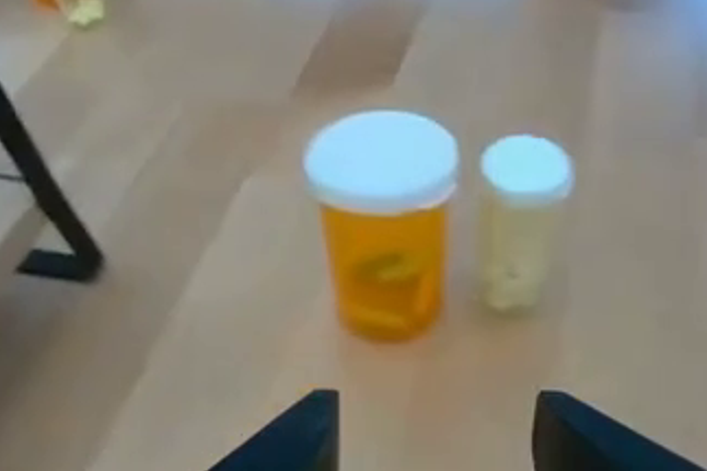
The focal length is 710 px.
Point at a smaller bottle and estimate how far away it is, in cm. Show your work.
Pixel: (528, 171)
Edges: (482, 224), (559, 224)
Size in pixels = 559 - 482 = 77 px
Actual size ≈ 2.4 cm
Distance = focal length × actual size / size in pixels = 710 × 2.4 / 77 = 22.1 cm
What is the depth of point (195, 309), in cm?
26.4
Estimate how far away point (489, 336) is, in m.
0.249
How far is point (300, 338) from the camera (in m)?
0.254
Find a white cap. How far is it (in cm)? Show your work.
Pixel: (381, 158)
Edges: (305, 163), (456, 163)
Size in pixels = 456 - 305 = 151 px
Actual size ≈ 4.4 cm
Distance = focal length × actual size / size in pixels = 710 × 4.4 / 151 = 20.7 cm
